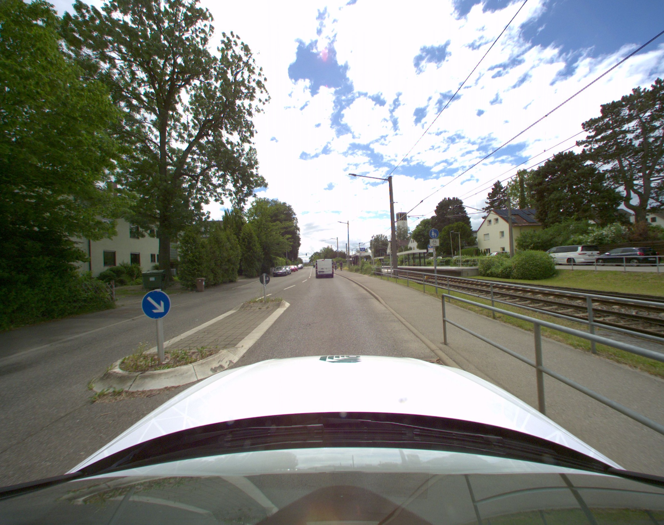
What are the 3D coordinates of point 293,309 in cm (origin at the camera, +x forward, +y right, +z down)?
(809, -139, 156)

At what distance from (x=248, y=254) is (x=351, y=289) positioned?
22350mm

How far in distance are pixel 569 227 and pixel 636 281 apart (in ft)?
68.3

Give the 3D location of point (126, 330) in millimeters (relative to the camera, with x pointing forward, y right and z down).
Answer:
(6849, -5793, 1894)

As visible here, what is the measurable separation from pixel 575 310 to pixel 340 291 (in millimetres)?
9251

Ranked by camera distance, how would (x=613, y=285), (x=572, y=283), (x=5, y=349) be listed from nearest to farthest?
(x=5, y=349), (x=613, y=285), (x=572, y=283)

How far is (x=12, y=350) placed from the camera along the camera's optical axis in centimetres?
558

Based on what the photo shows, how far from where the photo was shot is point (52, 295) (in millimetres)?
8192

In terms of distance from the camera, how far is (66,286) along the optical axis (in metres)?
8.80

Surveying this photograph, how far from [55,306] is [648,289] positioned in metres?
24.7

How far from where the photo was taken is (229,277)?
77.7 ft

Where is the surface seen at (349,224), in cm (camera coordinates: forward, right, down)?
(4434, 224, -650)

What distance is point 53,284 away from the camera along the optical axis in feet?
27.3

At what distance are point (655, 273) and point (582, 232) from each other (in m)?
18.0

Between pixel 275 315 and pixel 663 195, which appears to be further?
pixel 663 195

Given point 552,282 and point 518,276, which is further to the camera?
point 518,276

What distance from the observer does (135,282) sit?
74.9 ft

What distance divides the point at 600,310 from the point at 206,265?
21440 millimetres

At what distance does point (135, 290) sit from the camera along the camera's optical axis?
18.5 meters

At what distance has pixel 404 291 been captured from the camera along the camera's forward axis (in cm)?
1117

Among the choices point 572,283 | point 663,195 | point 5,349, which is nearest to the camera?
point 5,349

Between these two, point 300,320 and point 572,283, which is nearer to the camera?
point 300,320

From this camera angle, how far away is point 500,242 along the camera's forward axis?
46.6 metres
